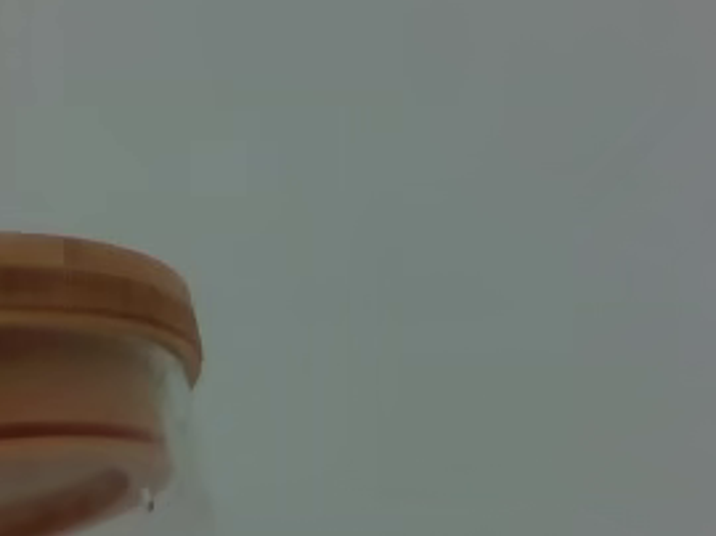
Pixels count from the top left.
point (645, 502) distance from lens: 408 millimeters
point (6, 532) vs point (635, 27) farther: point (635, 27)
depth to point (555, 123): 432 millimeters
